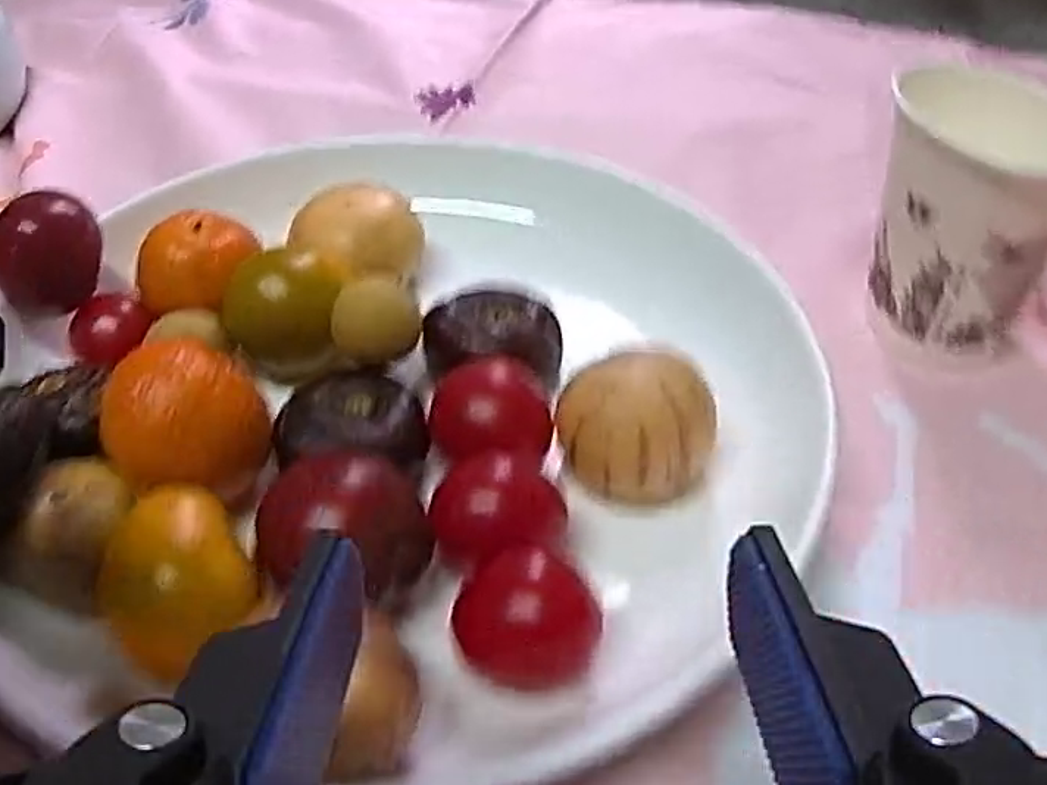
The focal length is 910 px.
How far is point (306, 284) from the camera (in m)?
0.257
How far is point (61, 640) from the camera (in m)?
0.186
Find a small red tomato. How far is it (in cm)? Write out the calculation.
Location: (525, 619)
Edges: (458, 595), (597, 642)
Span in the image = sqrt((597 - 458)**2 + (642 - 595)**2) = 147 px
Physical span ~ 3.1 cm
Distance from the camera = focal length * physical span / span in the image = 910 * 3.1 / 147 = 19.2 cm
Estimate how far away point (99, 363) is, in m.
0.248
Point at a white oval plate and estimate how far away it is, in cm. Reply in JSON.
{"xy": [622, 260], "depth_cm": 30.2}
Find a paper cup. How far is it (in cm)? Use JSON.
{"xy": [990, 160], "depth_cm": 22.5}
